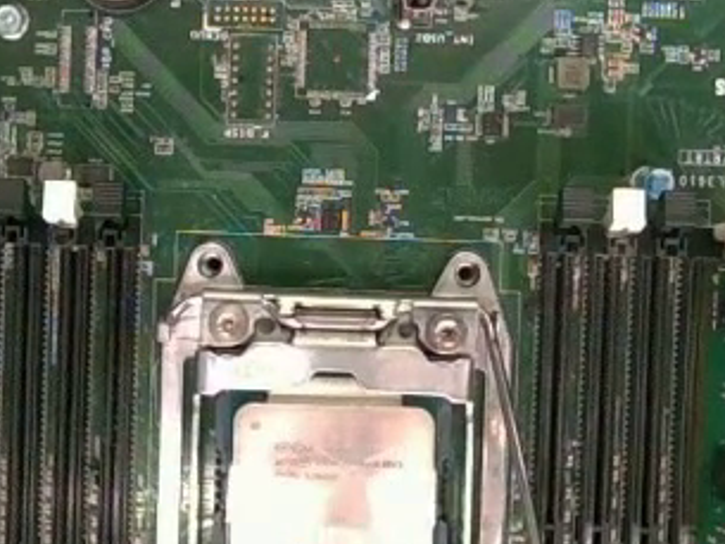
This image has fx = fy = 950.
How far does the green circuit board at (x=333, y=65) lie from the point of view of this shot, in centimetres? Seen from the camera, the green circuit board at (x=333, y=65) lies at a depth of 20 centimetres.
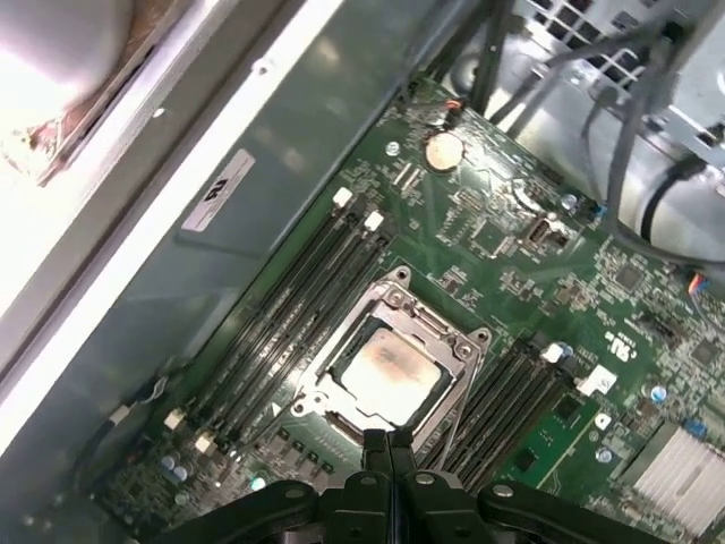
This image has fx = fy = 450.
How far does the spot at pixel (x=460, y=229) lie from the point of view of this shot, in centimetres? Seen from the camera, the spot at pixel (x=460, y=229) lies at a depth of 25 centimetres.
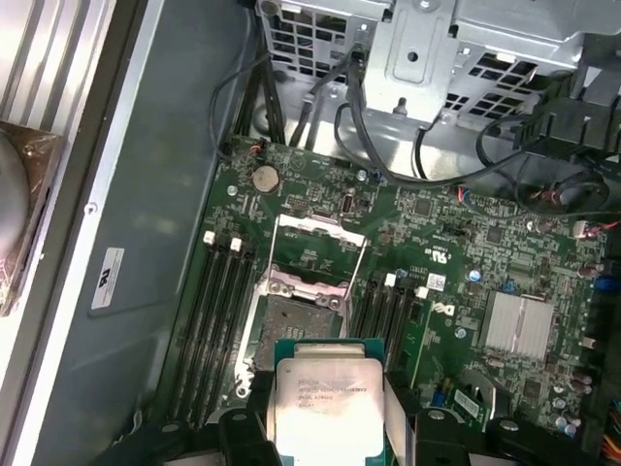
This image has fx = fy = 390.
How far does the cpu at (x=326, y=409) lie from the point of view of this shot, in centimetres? Seen from the camera, the cpu at (x=326, y=409) lies at a depth of 15 centimetres.
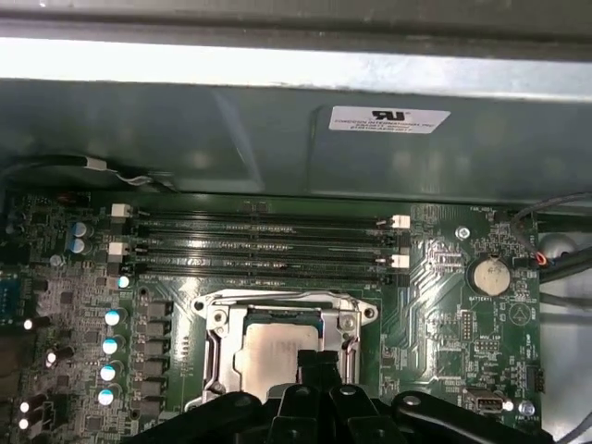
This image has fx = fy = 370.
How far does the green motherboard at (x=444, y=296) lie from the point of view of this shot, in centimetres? Seen from the camera, the green motherboard at (x=444, y=296) lies at a depth of 20 centimetres.
